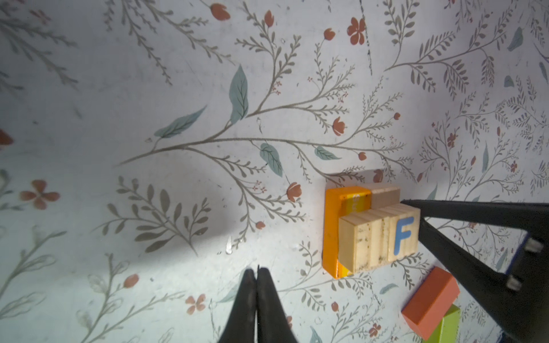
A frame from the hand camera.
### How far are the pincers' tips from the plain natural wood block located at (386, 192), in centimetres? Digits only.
11

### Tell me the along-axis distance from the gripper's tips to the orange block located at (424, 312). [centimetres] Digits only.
4

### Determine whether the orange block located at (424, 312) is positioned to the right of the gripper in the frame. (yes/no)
Yes.

